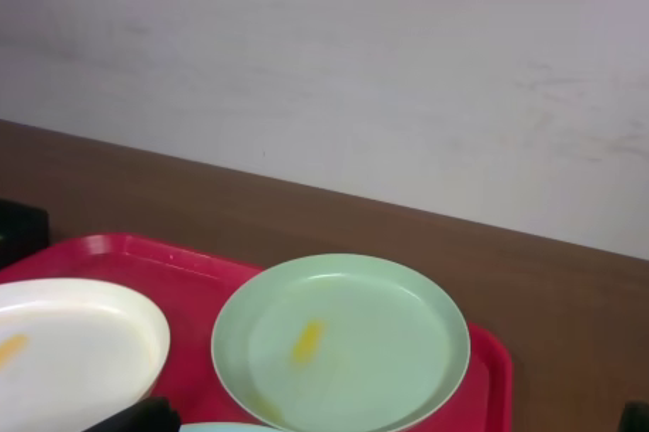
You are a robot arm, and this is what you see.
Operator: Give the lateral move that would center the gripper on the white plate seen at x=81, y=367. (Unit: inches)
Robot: Left: 8.4 inches
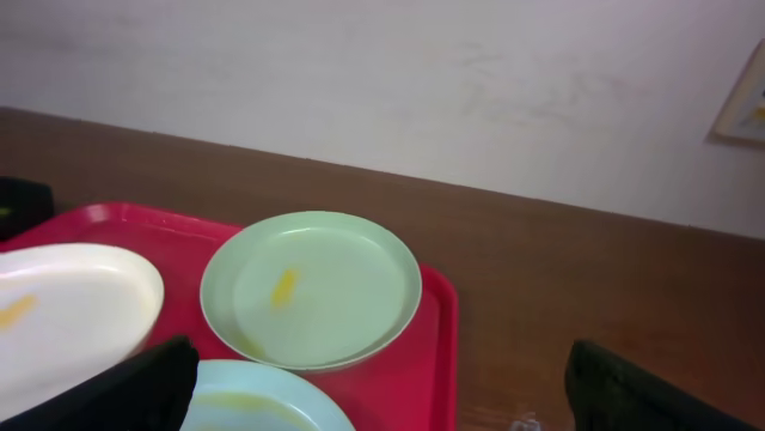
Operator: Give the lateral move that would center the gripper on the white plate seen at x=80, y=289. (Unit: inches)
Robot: Left: 10.1 inches
